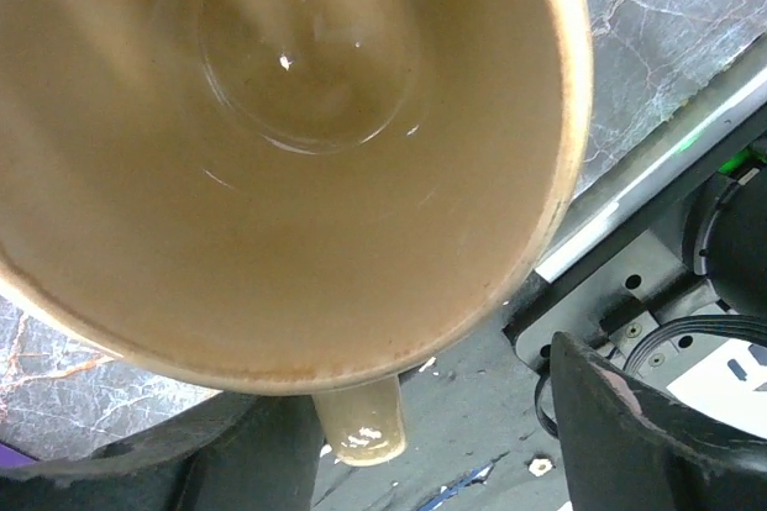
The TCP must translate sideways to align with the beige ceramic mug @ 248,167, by 4.4 cm to the left.
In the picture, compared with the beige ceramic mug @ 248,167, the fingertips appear lower.
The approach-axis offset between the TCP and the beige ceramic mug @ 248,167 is 2.0 cm.
